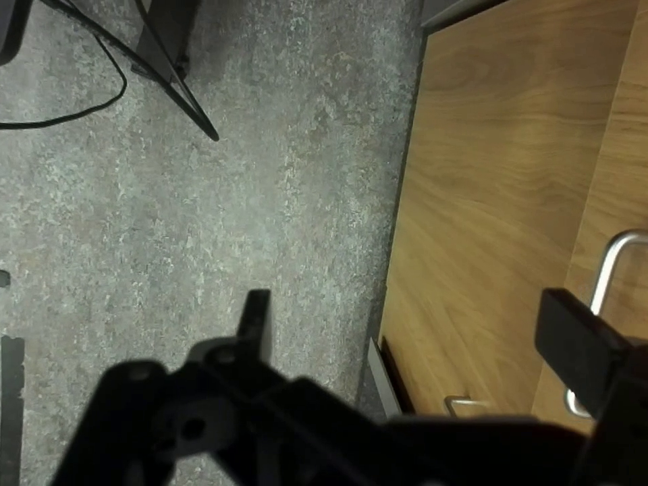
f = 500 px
nearer to lens (the metal handle located at (604, 273) / the grey floor located at (279, 181))	The metal handle
closer to camera (the surface at (497, 172) vs the surface at (256, 227))	The surface at (497, 172)
camera depth of the surface at (280, 133)	100.4 centimeters
